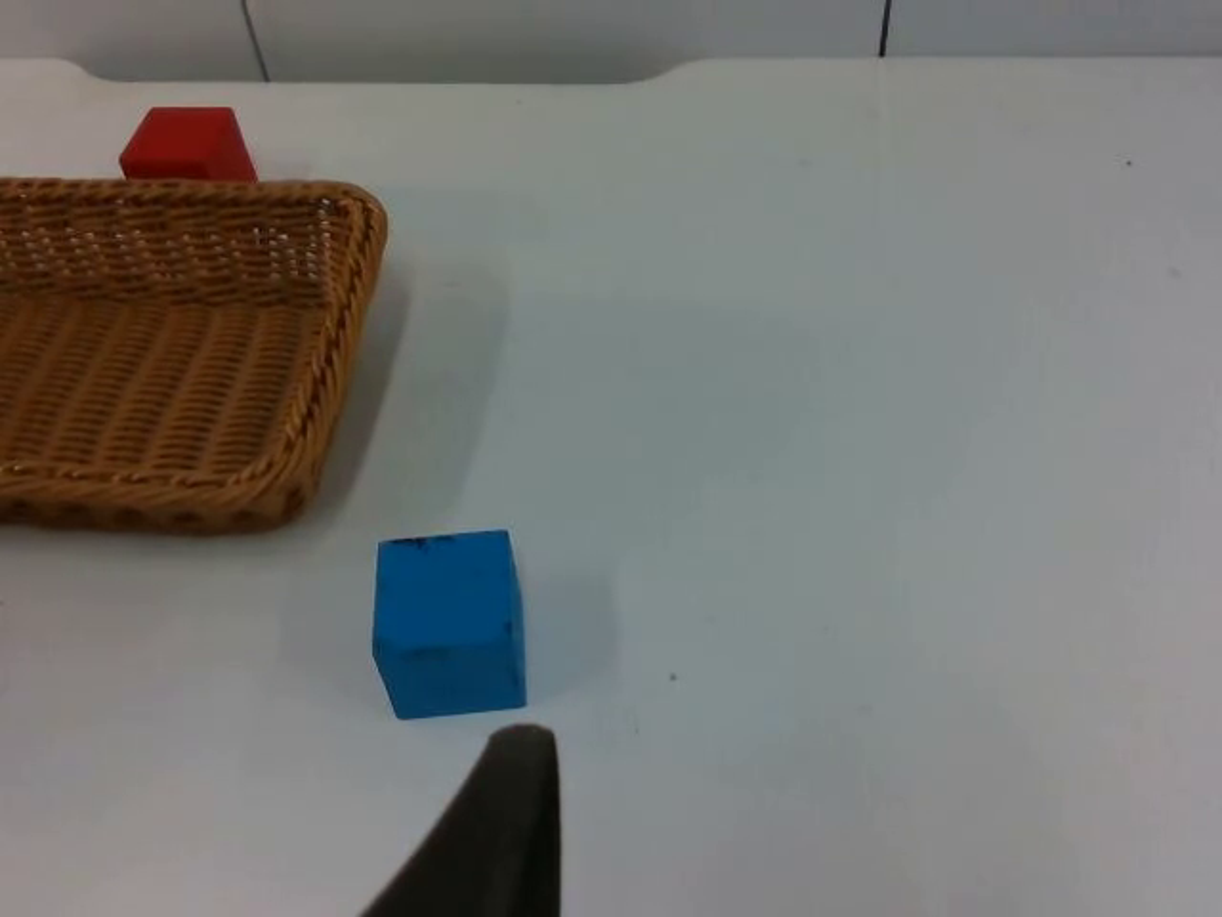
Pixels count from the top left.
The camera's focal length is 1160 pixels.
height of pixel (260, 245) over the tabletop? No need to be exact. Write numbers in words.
four centimetres

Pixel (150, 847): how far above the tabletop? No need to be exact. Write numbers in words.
zero centimetres

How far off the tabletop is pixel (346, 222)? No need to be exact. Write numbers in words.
six centimetres

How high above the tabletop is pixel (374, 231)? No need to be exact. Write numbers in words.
six centimetres

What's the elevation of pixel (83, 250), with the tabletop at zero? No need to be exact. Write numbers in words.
four centimetres

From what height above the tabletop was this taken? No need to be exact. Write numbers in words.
thirty-eight centimetres

